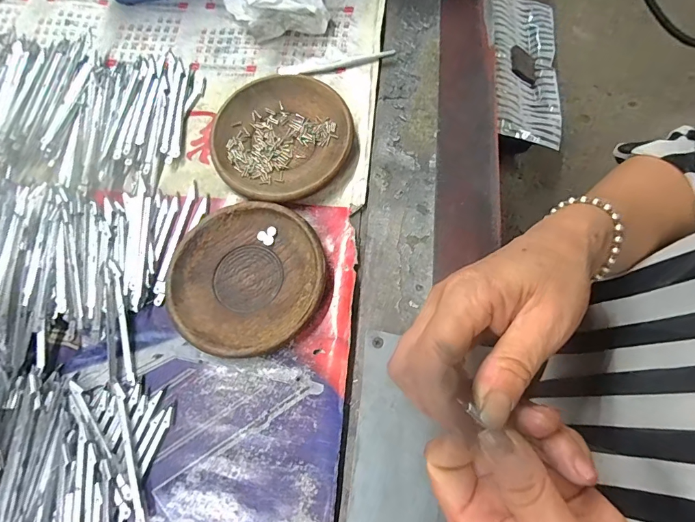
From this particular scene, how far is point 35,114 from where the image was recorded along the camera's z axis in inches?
13.19

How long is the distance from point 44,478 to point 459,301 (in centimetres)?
29.1

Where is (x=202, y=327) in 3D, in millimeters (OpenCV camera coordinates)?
(-104, 47, 289)

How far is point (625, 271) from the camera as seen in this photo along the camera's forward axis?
0.29 metres

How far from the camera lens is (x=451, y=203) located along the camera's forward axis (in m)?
0.32

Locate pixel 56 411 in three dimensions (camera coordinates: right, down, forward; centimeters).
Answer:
(-20.1, 10.4, 27.9)

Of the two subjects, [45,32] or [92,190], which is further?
[45,32]

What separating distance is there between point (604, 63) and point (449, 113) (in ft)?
3.44

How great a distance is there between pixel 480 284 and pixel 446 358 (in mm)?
39

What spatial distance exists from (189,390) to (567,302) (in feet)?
0.81

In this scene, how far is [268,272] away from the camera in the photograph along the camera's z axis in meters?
0.31

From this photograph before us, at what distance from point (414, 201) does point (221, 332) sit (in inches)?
6.97

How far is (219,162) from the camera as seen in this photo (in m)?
0.33

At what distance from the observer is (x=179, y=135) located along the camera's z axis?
1.130 ft

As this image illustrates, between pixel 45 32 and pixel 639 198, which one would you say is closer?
pixel 639 198

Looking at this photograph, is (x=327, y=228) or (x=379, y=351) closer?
(x=379, y=351)

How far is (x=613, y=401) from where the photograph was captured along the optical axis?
279 millimetres

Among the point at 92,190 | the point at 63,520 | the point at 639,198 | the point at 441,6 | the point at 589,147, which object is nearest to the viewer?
the point at 63,520

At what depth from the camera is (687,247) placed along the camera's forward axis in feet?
0.82

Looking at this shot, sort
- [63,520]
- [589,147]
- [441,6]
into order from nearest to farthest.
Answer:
1. [63,520]
2. [441,6]
3. [589,147]

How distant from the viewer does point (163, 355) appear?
29.7 cm

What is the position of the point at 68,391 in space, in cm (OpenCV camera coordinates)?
(-19.6, 9.2, 28.4)

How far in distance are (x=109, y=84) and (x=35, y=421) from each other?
10.60 inches
